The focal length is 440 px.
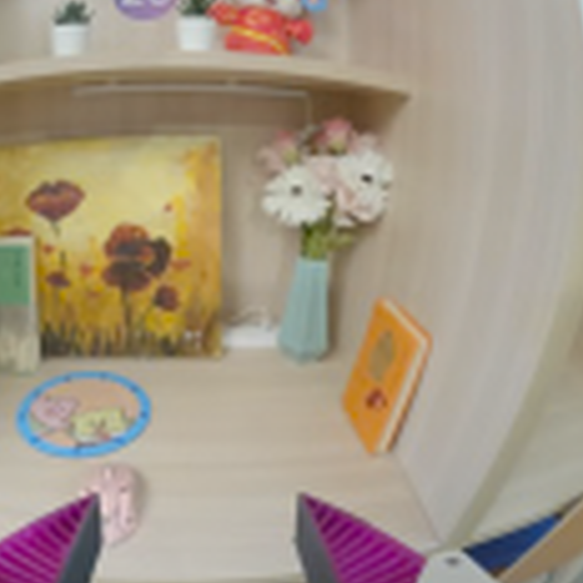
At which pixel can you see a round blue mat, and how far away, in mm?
(87, 414), 599 mm

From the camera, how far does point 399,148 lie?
61.2cm

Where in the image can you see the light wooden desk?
[233, 464]

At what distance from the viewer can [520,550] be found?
2.707ft

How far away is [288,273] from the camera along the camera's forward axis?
89.2 centimetres

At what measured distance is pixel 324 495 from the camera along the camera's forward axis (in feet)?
1.736

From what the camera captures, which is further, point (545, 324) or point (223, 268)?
point (223, 268)

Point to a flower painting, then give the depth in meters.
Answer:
(92, 248), 0.707 meters

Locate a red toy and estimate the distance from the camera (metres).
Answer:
(263, 2), 0.596 metres

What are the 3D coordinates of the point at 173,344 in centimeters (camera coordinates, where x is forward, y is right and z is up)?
(77.1, -21.1, -9.5)

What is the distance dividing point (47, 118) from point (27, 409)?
0.523 m

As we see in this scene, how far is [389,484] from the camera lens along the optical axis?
0.557 m

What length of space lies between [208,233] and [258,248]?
13.8 centimetres

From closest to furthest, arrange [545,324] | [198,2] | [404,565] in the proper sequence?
[404,565], [545,324], [198,2]

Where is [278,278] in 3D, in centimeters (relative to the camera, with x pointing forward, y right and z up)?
(89.0, -2.4, 2.6)

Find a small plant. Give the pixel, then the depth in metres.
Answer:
(67, 17), 0.464 metres

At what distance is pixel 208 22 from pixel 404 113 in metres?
0.296

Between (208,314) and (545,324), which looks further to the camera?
(208,314)

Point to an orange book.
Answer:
[384, 379]

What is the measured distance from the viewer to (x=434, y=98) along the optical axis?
505 millimetres

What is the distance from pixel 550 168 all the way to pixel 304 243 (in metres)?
0.476

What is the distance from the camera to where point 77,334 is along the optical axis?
726 mm

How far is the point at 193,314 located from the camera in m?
0.769
